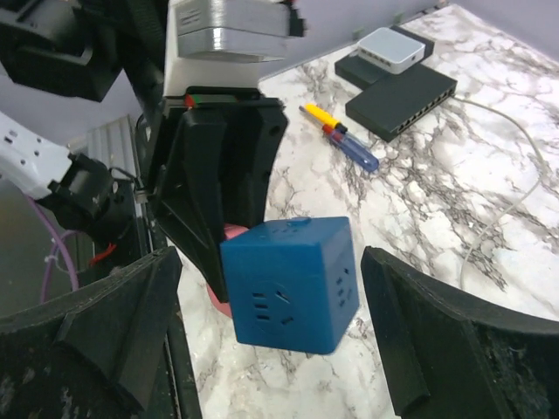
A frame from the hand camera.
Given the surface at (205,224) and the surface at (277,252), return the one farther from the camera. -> The surface at (205,224)
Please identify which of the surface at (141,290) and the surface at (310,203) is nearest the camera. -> The surface at (141,290)
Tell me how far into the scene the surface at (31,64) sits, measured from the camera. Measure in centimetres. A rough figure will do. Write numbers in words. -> Twenty-four centimetres
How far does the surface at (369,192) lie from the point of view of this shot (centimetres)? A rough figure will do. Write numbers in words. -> Fifty-one centimetres
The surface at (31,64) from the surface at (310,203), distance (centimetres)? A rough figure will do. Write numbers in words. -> Thirty-six centimetres
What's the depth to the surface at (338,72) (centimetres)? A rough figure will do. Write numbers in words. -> Sixty-six centimetres
